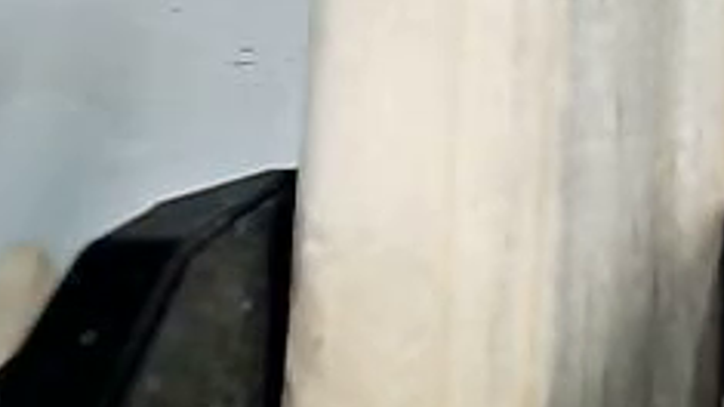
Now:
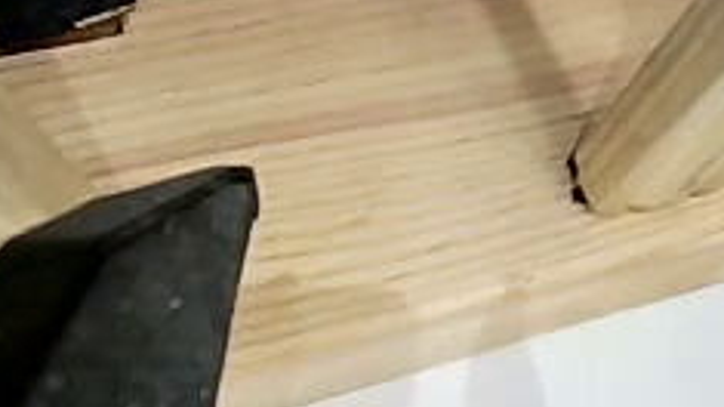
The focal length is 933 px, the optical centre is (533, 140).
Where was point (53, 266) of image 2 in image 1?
on the gripper
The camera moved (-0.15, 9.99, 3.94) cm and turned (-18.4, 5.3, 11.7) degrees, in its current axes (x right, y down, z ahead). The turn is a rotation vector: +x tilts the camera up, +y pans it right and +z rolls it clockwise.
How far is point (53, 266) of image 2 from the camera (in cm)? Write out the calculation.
Match in image 1: it moves with the camera, so can't triangulate
Depth ≈ 7.2 cm
